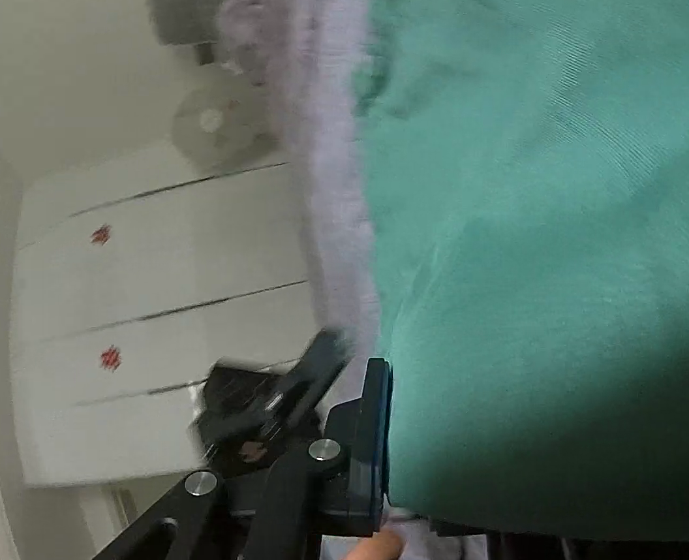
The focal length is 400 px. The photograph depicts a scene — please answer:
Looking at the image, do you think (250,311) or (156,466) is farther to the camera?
(250,311)

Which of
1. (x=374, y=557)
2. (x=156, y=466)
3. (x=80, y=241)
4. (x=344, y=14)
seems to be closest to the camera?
(x=374, y=557)

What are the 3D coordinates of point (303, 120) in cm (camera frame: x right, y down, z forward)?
(-8.5, -30.2, 72.1)

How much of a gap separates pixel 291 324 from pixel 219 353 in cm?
36.5

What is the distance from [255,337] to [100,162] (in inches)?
55.45

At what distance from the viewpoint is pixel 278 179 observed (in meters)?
2.14

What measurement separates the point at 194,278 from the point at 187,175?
24.27 inches

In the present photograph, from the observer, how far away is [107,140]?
73.85 inches

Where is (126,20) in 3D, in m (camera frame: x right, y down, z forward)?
(-1.011, -1.106, 1.297)

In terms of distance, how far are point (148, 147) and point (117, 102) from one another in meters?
0.41

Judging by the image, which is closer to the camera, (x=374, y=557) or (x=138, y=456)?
(x=374, y=557)

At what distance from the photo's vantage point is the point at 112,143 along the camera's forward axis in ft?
6.24

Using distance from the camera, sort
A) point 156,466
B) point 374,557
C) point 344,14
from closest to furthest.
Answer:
point 374,557
point 344,14
point 156,466

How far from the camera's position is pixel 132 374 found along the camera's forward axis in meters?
1.56

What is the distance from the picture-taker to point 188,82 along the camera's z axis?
1.79 m

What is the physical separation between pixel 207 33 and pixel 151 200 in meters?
0.93

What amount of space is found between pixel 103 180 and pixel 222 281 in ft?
3.25

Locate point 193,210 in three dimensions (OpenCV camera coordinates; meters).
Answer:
(-0.794, -0.351, 1.964)

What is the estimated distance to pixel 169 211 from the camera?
1.94 metres

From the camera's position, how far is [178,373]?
1.61m

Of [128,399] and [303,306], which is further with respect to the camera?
[303,306]

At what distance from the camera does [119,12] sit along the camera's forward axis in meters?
1.24

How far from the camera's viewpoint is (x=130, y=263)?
177.6cm
